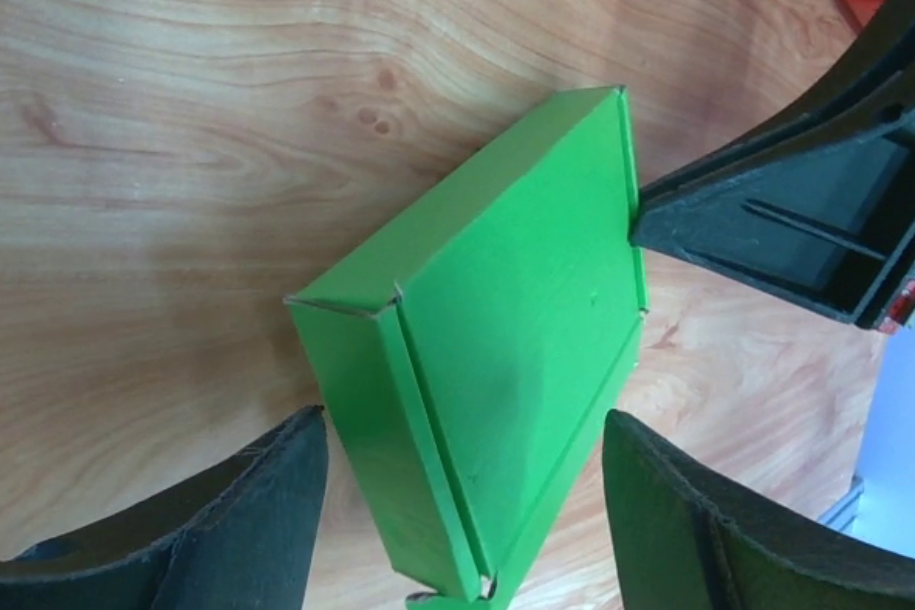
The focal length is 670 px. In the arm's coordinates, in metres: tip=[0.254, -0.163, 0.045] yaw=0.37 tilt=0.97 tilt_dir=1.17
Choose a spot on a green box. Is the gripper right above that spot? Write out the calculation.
Green box: pixel (472, 321)
Going straight down, the gripper lands at: (462, 422)
Gap right in the image ≈ -0.001 m
Gap up in the image ≈ 0.024 m
Image right, in the arm's axes = (cos(yaw), sin(yaw)) = (cos(0.37), sin(0.37)) = (0.932, 0.362)
Image up, in the arm's axes = (-sin(yaw), cos(yaw)) = (-0.362, 0.932)
Move = gap right * image right + gap up * image up = -0.001 * (0.932, 0.362) + 0.024 * (-0.362, 0.932) = (-0.010, 0.022) m
Goal = tip + move = (0.254, -0.163) + (-0.010, 0.022) = (0.244, -0.141) m
Length of the move = sqrt((-0.010)^2 + 0.022^2) = 0.024 m
Lined up (within 0.02 m)? 0.024 >= 0.02, so no
